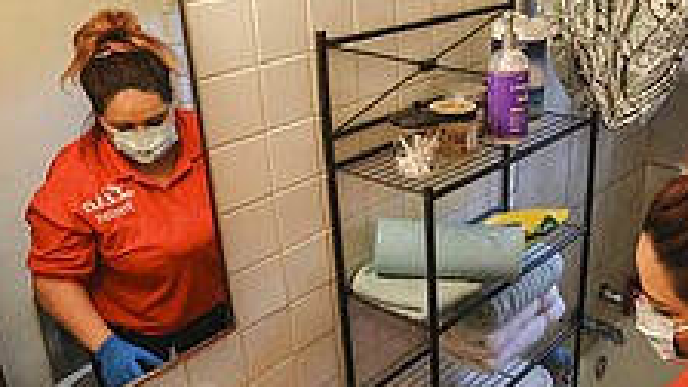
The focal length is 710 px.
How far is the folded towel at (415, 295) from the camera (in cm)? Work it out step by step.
Endpoints: (354, 274), (481, 294)
Physical span ≈ 23.2 cm
Apparent span = √((481 − 354)² + (294 − 274)²) = 129 px
Depth = focal length × physical span / apparent span = 710 × 23.2 / 129 = 127.7 cm
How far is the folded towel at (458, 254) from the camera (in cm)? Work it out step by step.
Endpoints: (372, 246), (524, 255)
Physical span ≈ 27.8 cm
Apparent span = √((524 − 372)² + (255 − 246)²) = 152 px
Depth = focal length × physical span / apparent span = 710 × 27.8 / 152 = 129.9 cm
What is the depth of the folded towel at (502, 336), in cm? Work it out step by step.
Endpoints: (445, 355), (566, 306)
Physical span ≈ 27.2 cm
Apparent span = √((566 − 445)² + (355 − 306)²) = 131 px
Depth = focal length × physical span / apparent span = 710 × 27.2 / 131 = 147.4 cm
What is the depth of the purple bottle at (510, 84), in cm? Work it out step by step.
Endpoints: (509, 11), (507, 141)
Physical span ≈ 24.0 cm
Apparent span = √((509 − 507)² + (141 − 11)²) = 130 px
Depth = focal length × physical span / apparent span = 710 × 24.0 / 130 = 131.1 cm
